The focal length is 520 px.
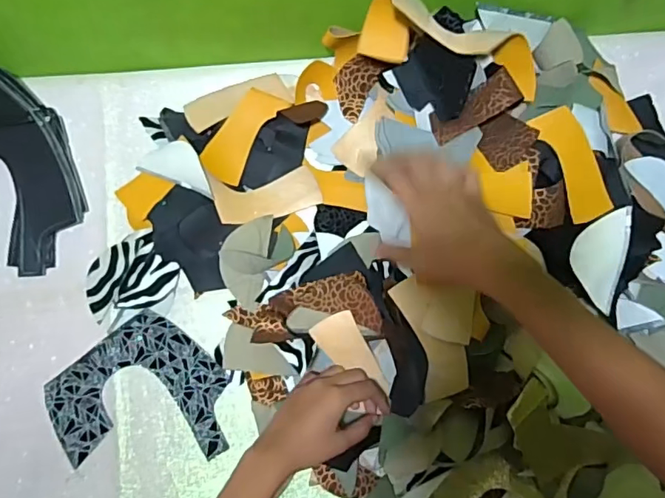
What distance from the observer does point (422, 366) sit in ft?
1.625

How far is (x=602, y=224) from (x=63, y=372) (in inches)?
23.90

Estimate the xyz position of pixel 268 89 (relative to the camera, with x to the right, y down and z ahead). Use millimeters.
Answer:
(-77, -195, 630)

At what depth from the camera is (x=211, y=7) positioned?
20.69 inches

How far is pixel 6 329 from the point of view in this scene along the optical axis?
609 mm

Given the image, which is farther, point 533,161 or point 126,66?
point 126,66

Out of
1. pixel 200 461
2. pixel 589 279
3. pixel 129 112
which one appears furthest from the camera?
pixel 129 112

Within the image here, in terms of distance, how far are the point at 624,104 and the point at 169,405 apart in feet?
2.081

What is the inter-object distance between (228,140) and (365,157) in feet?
0.530

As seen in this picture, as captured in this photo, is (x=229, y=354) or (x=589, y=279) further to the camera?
(x=229, y=354)

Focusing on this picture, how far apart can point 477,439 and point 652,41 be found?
1.774 feet

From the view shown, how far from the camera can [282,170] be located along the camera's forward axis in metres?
0.620

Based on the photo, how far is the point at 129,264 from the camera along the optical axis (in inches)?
23.74

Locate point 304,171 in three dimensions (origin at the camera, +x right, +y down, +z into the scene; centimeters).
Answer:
(-3.3, -9.3, 61.9)

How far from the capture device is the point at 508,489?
559 mm

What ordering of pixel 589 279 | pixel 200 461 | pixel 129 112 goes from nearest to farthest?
pixel 589 279 < pixel 200 461 < pixel 129 112

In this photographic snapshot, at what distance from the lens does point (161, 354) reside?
596mm

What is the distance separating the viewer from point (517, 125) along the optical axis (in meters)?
0.523

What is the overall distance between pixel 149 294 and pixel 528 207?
424mm

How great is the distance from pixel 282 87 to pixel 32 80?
0.300 m

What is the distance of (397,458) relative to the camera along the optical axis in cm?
53.2

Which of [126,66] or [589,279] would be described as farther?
[126,66]

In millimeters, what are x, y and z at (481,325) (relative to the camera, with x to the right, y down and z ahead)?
(146, 75, 498)
